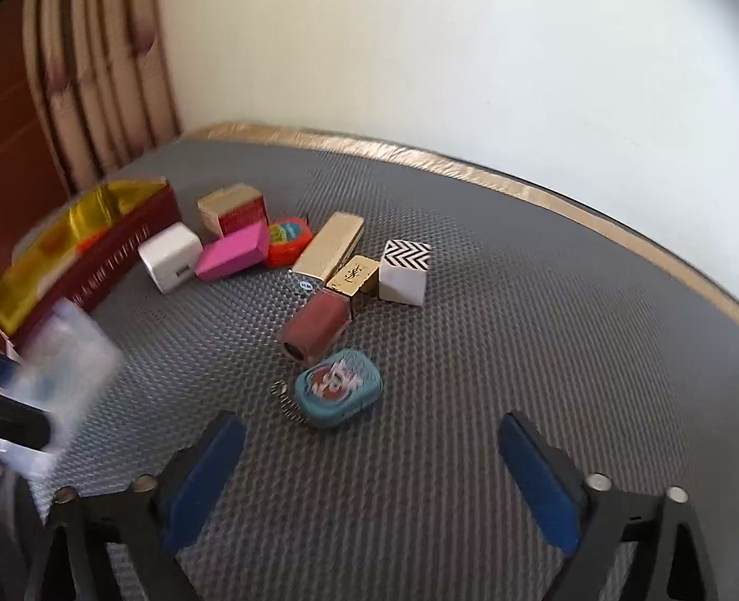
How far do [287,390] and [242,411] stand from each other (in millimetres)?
28

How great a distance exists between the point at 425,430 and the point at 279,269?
16.0cm

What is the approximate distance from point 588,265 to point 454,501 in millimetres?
244

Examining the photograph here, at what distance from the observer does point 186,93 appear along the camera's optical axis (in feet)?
2.252

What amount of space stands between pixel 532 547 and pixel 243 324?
0.215 m

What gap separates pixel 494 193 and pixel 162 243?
1.123 feet

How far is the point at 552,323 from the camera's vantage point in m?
0.206

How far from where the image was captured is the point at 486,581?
0.098 m

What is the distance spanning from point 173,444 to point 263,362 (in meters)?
0.074

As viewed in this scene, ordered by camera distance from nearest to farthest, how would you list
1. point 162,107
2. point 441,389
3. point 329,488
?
point 329,488
point 441,389
point 162,107

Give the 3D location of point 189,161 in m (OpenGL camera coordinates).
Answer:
(-0.306, 0.243, -0.464)

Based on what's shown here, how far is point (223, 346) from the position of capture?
0.193 meters

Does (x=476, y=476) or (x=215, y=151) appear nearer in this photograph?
(x=476, y=476)

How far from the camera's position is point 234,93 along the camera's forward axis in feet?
1.965

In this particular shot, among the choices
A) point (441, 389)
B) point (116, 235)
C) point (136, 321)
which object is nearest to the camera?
point (441, 389)

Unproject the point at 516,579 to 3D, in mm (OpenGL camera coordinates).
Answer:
(69, -126, -97)

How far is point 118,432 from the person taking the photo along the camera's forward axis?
14.5 centimetres

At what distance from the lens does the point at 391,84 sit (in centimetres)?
42.0

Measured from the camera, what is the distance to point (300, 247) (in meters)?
0.245

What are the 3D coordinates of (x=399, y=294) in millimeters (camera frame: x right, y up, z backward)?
(20, 4, -216)

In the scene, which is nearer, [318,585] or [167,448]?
[318,585]

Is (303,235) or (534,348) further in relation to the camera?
(303,235)

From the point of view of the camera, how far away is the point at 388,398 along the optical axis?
17.0cm
